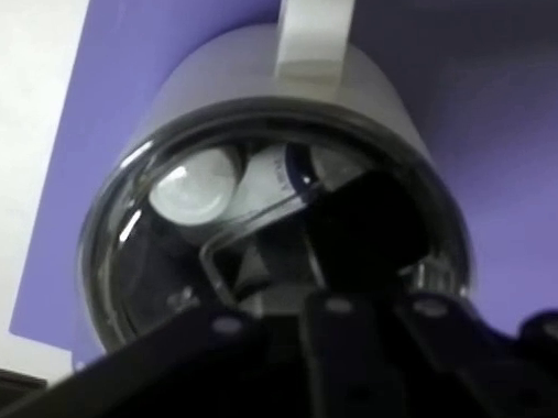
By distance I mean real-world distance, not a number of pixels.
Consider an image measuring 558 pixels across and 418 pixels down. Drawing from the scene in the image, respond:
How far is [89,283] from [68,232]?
0.362 feet

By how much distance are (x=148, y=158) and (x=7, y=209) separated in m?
0.13

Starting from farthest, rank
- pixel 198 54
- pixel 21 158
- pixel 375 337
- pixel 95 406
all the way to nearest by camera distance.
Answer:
1. pixel 21 158
2. pixel 198 54
3. pixel 375 337
4. pixel 95 406

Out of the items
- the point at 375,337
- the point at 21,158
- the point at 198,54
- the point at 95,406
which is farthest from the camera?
the point at 21,158

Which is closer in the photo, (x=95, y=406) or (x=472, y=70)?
(x=95, y=406)

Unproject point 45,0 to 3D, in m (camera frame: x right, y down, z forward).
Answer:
(-0.075, -0.067, 0.250)

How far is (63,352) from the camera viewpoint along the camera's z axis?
301mm

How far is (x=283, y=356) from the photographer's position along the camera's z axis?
0.12 meters

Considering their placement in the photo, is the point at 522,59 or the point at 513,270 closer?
the point at 522,59

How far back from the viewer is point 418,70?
0.26 m

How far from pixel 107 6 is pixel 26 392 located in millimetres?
152

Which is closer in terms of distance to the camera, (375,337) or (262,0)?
(375,337)

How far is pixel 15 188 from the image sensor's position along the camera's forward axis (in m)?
0.28

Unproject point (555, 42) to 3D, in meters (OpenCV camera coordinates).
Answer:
(0.083, -0.051, 0.255)

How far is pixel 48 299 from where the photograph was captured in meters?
0.29

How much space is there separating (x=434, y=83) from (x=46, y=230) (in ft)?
0.46

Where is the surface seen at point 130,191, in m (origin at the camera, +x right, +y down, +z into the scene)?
(-0.032, -0.004, 0.173)

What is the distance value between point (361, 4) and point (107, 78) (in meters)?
0.08

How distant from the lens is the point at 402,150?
16.5 centimetres

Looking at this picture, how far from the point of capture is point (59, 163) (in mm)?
271

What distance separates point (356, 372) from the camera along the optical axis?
105 millimetres

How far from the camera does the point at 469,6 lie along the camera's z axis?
251mm

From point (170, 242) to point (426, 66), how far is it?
0.378 ft
